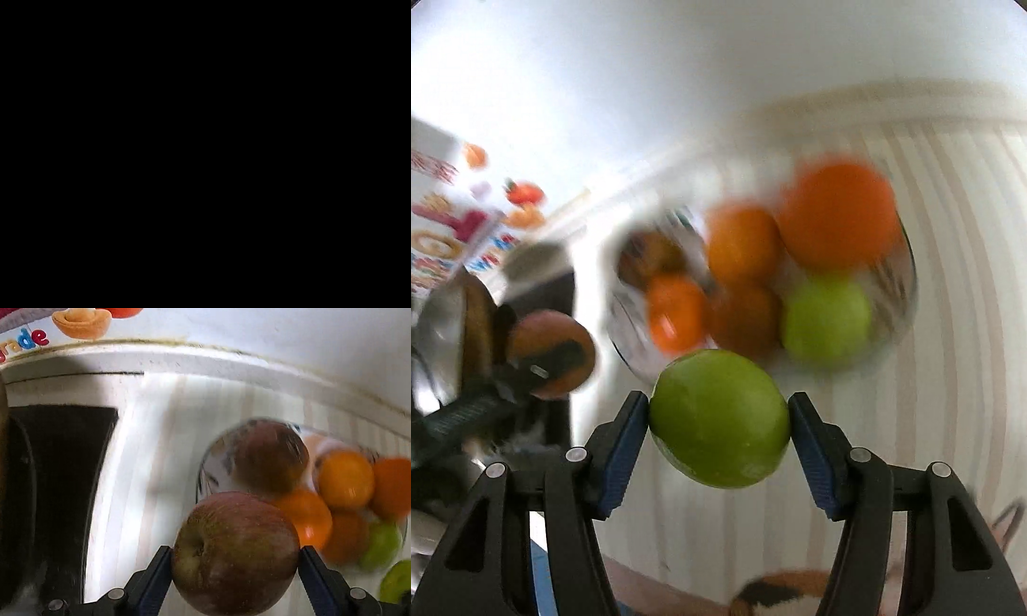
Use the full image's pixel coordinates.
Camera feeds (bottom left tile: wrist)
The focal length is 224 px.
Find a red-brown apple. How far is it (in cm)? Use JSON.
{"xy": [234, 556], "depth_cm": 7.7}
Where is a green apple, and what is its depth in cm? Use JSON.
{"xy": [380, 543], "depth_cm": 19.5}
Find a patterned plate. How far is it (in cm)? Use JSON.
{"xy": [212, 464], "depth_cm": 21.1}
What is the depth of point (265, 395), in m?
0.266
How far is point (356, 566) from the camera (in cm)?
22.0
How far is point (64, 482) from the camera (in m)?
0.196
